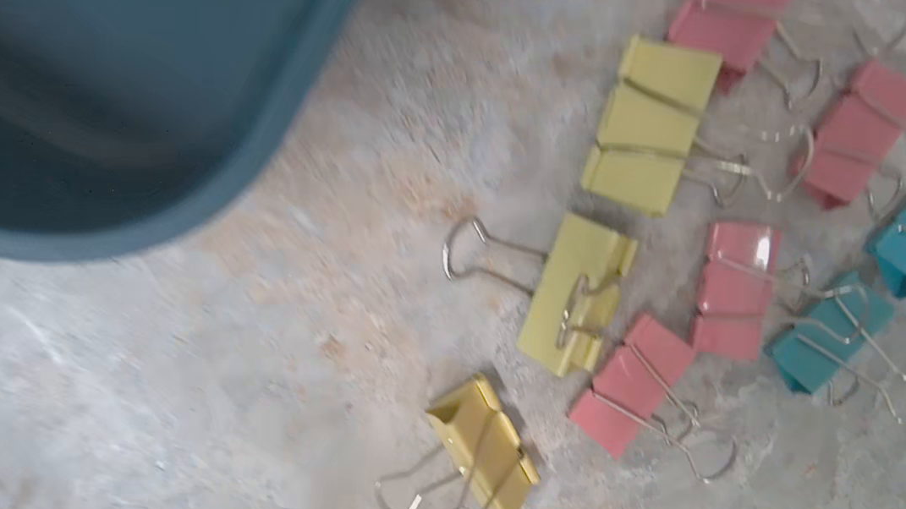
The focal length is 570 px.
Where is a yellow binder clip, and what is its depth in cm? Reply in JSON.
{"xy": [574, 295], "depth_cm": 20.1}
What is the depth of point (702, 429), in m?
0.259
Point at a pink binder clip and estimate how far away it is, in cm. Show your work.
Location: (744, 246)
Endpoints: (700, 282), (773, 296)
Apparent size = √((773 - 700)² + (296 - 282)²) = 74 px
True size ≈ 2.8 cm
Distance = focal length × true size / apparent size = 570 × 2.8 / 74 = 21.6 cm
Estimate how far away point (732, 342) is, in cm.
23.2
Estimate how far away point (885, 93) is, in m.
0.222
